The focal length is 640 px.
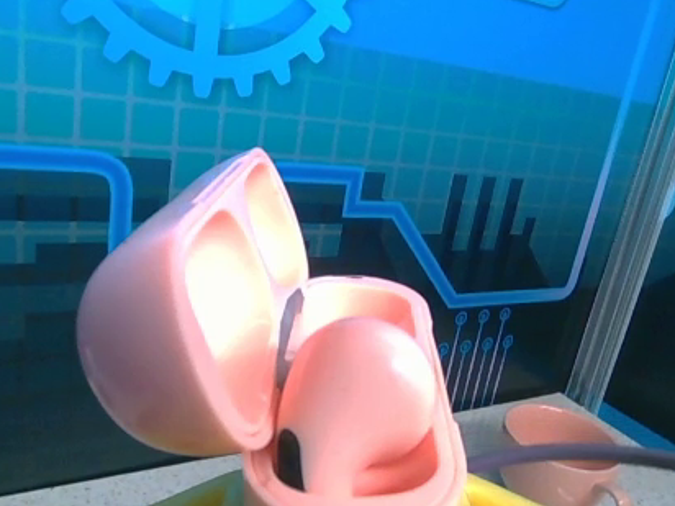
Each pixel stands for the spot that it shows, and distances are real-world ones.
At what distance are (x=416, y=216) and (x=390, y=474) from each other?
0.61 m

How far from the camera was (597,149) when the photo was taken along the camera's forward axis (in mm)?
782

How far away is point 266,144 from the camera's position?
21.91 inches

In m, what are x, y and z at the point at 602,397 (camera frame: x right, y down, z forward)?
(0.377, 0.206, 0.899)

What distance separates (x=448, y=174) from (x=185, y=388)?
2.075 feet

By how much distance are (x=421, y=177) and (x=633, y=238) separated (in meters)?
0.36

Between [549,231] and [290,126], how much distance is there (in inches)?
15.16

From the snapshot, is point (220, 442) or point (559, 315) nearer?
point (220, 442)

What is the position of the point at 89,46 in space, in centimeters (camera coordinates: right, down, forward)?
(-17.8, -14.8, 46.1)

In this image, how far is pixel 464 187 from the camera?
69.1 centimetres

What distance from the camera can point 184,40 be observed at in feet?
1.62

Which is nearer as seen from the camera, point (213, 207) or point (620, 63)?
point (213, 207)

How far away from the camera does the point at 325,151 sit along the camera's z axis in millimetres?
589

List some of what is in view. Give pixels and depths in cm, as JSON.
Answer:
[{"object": "open pink case", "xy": [336, 424], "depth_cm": 6.5}]

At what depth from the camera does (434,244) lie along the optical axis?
69.6 cm

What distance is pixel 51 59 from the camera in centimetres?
45.0

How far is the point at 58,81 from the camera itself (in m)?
0.46

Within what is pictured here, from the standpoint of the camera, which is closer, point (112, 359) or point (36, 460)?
point (112, 359)
